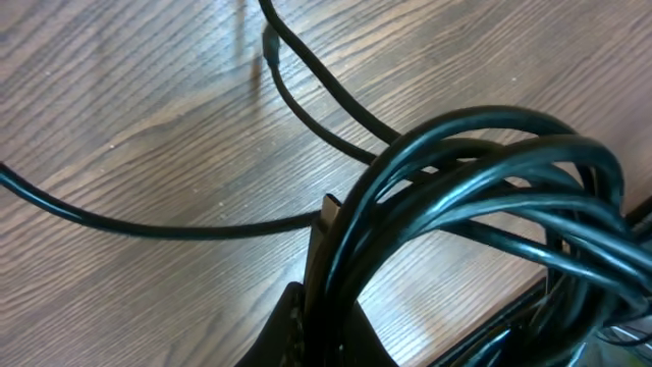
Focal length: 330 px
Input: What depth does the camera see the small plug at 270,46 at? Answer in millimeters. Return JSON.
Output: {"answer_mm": 249}
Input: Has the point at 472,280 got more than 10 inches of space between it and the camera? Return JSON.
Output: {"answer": true}
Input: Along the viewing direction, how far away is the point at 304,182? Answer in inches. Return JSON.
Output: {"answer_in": 11.1}
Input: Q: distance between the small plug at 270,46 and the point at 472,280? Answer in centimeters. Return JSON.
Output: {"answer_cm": 30.7}
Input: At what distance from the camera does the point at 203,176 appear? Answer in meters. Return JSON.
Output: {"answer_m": 0.260}
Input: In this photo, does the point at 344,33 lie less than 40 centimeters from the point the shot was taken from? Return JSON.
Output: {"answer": true}
